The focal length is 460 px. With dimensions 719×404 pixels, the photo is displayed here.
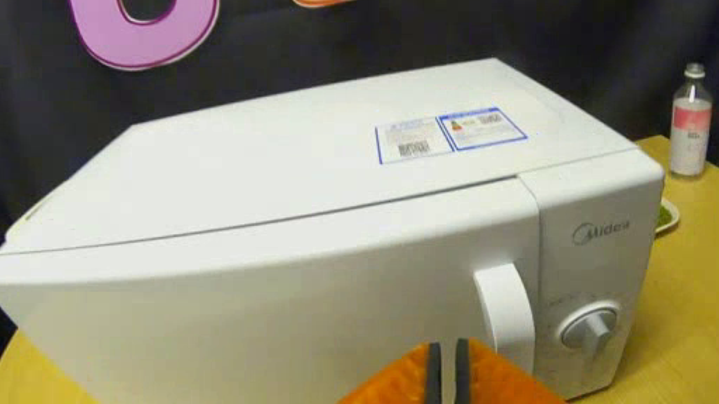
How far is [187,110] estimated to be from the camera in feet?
2.059

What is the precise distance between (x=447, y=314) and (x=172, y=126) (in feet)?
1.004

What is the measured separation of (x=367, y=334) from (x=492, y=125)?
15.5cm

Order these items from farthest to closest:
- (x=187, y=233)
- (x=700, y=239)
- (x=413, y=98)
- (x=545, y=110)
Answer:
1. (x=700, y=239)
2. (x=413, y=98)
3. (x=545, y=110)
4. (x=187, y=233)

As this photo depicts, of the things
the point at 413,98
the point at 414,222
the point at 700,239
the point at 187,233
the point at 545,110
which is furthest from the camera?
the point at 700,239

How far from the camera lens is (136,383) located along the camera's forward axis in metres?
0.248

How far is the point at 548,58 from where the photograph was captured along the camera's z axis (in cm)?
59.3

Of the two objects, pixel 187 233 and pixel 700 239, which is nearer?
pixel 187 233

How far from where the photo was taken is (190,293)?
0.199 meters

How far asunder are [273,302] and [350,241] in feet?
0.170

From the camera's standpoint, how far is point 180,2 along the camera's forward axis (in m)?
0.537

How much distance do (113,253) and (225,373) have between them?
9.7 cm

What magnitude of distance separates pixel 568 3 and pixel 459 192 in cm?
53.5

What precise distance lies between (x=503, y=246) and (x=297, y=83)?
0.494 meters

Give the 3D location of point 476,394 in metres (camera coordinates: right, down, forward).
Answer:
(0.029, 0.061, 0.110)

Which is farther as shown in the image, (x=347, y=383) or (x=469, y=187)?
(x=347, y=383)

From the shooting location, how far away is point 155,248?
0.206 meters

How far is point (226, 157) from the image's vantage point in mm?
290

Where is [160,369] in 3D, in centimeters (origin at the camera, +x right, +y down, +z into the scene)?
(-12.4, 11.6, 23.6)

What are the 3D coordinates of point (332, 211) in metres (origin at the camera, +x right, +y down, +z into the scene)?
(-0.013, 0.005, 0.207)

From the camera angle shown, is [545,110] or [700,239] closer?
[545,110]

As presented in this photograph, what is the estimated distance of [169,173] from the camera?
285 millimetres

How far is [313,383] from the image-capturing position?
24.0 cm
